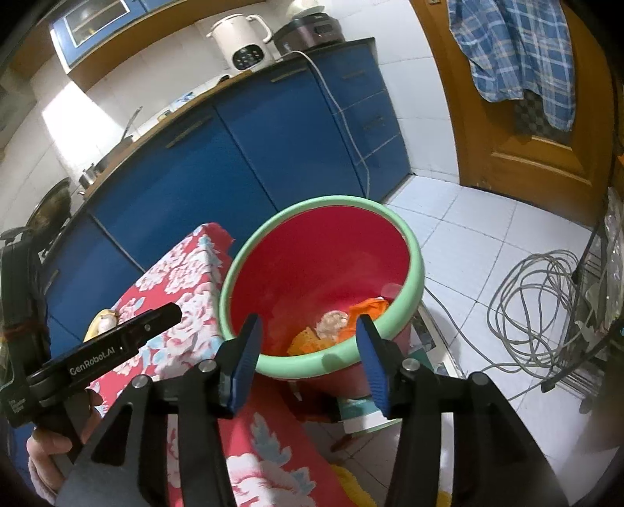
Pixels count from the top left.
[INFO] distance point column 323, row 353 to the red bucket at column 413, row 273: 105 mm.
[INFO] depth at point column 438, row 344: 364 mm.
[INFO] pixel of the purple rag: Not in view.
